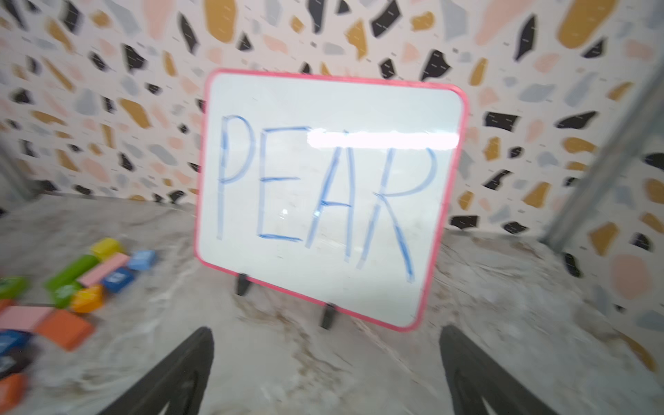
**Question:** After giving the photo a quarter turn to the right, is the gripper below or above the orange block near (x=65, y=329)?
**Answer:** Below.

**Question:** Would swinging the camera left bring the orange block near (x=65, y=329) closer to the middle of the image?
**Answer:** Yes.

